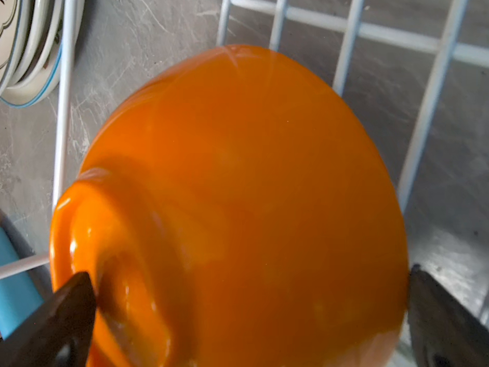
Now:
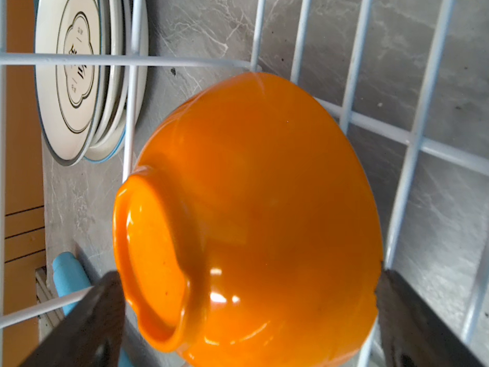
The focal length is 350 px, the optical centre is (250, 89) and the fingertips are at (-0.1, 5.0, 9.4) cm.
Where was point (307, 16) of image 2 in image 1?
out of view
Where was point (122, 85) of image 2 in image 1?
[52, 15]
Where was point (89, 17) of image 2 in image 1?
out of view
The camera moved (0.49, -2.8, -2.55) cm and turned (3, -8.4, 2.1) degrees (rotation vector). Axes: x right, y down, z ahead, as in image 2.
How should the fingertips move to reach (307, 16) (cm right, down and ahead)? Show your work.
Same point in image 1: out of view, so can't triangulate
Depth by eye ≈ 16.5 cm
Right of the camera ≈ 2.7 cm
Down from the camera ≈ -3.2 cm
Offset = (right, down, depth) - fingertips = (2.7, -3.2, 16.5) - (-0.1, 5.0, 9.4) = (2.8, -8.2, 7.1) cm
Is that point where the fingertips would close? no
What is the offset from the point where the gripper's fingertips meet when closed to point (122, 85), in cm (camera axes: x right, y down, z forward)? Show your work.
Same point in image 1: (52, 15)
Lens distortion: small, but non-square pixels can throw off triangulation
Depth by eye ≈ 25.1 cm
Right of the camera = (x - centre x) * depth / focal length = (122 - 250) * 25.1 / 350 = -9.2 cm
Down from the camera = (y - centre y) * depth / focal length = (85 - 89) * 25.1 / 350 = -0.3 cm
Offset = (right, down, depth) - fingertips = (-9.2, -0.3, 25.1) - (-0.1, 5.0, 9.4) = (-9.1, -5.3, 15.7) cm
Is that point where the fingertips would close? no
